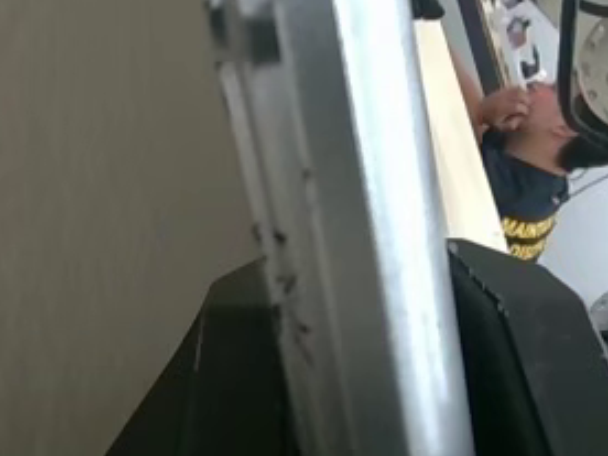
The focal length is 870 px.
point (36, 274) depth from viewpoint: 0.10 metres
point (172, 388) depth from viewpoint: 0.07 metres
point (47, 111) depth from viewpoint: 0.11 metres
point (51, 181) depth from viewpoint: 0.10 metres
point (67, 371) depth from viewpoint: 0.10 metres
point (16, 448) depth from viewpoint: 0.09 metres
